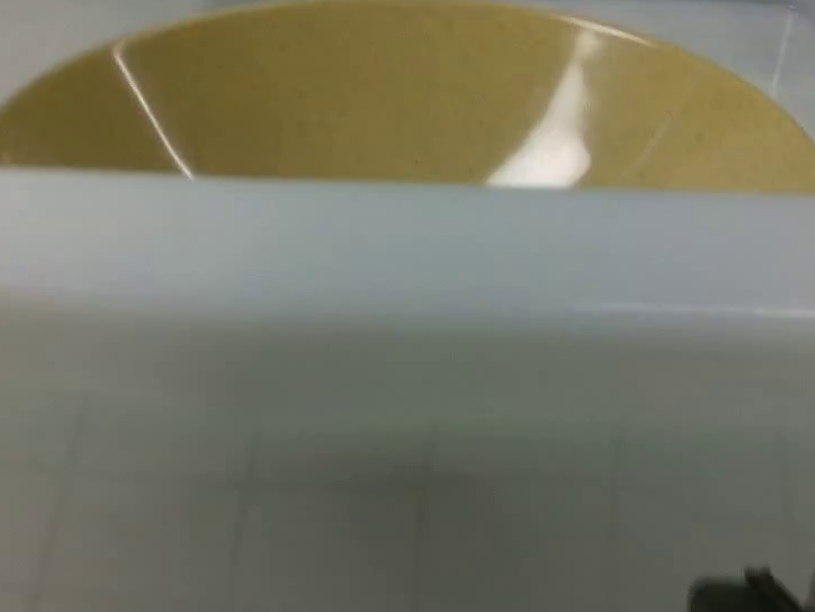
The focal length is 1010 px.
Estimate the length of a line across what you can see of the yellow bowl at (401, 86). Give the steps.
Physical span ≈ 21.4 cm
Edge pixels: (38, 78), (770, 100)
Span in pixels = √((770 − 38)² + (100 − 78)²) = 732 px
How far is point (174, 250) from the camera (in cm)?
13.0
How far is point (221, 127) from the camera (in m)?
0.34
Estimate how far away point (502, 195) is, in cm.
13.8
